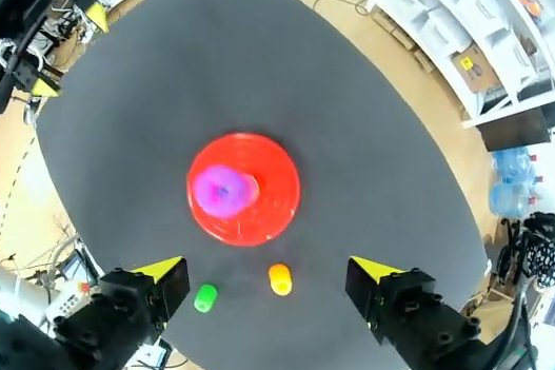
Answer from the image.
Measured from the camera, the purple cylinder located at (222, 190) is 134 millimeters away.
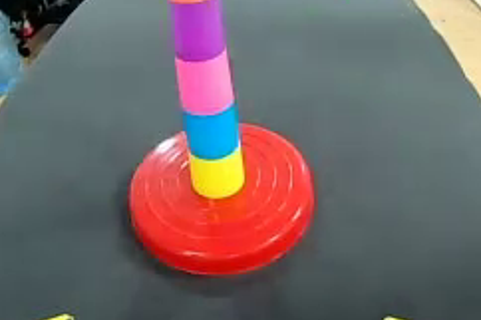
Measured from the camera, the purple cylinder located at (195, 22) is 263 millimeters away.
